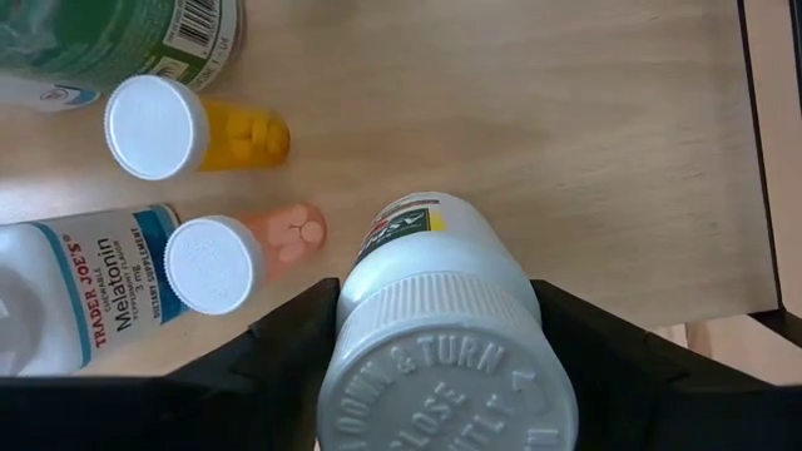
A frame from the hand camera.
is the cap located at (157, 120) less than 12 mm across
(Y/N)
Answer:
N
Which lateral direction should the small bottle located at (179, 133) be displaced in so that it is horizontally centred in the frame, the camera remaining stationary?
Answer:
right
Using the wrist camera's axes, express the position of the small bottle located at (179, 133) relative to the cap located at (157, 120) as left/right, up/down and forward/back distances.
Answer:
right 6 mm, then down 3 mm, then back 0 mm
